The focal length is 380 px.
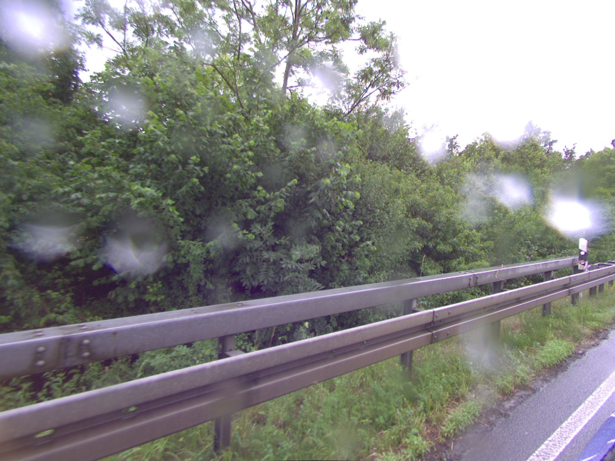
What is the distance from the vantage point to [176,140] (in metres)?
4.28

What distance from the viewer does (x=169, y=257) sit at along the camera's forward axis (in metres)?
4.33

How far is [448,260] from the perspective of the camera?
6.69 metres

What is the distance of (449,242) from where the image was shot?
6925 mm

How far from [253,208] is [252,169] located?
0.92m

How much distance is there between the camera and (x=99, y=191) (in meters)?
4.31

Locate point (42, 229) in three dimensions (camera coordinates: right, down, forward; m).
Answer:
(-3.13, -0.02, 4.58)

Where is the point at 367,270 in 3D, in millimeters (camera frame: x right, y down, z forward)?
(878, 560, 5547)

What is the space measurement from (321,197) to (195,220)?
63.8 inches

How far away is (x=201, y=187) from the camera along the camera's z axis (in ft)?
16.9

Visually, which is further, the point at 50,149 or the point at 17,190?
the point at 50,149

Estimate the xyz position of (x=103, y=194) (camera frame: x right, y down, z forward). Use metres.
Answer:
(-2.07, -0.36, 3.92)

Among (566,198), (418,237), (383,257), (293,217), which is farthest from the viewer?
(566,198)

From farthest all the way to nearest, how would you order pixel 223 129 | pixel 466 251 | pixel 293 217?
1. pixel 466 251
2. pixel 293 217
3. pixel 223 129

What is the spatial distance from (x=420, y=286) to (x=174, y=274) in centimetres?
426

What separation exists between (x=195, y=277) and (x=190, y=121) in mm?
1994

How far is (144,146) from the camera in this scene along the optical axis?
162 inches

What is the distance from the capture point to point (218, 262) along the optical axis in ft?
15.0

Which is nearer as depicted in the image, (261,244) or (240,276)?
(240,276)

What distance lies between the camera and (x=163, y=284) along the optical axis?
4.75m

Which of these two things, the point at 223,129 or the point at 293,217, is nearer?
the point at 223,129

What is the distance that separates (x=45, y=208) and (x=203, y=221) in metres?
1.75

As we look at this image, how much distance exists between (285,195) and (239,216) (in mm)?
767
